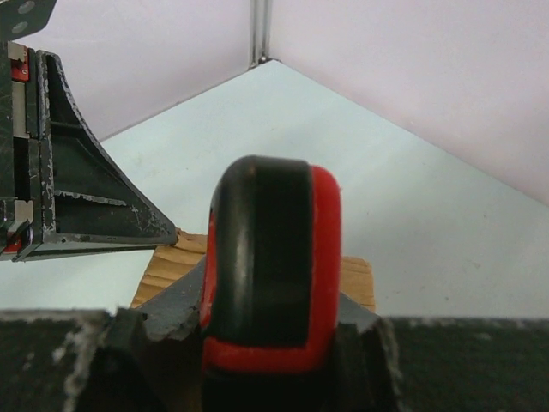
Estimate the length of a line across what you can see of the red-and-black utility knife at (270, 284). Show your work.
Physical size ≈ 2.5 cm
Endpoints: (203, 281), (338, 289)
Size in the image = √((338 − 203)² + (289 − 281)²) = 135 px
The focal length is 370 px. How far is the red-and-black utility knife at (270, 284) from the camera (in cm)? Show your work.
Depth = focal length × physical size ÷ size in the image = 370 × 2.5 ÷ 135 = 6.9 cm
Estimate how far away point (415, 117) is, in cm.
63.0
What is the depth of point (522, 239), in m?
0.50
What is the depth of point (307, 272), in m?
0.07
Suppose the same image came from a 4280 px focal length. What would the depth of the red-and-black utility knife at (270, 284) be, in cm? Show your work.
Depth = focal length × physical size ÷ size in the image = 4280 × 2.5 ÷ 135 = 79.3 cm
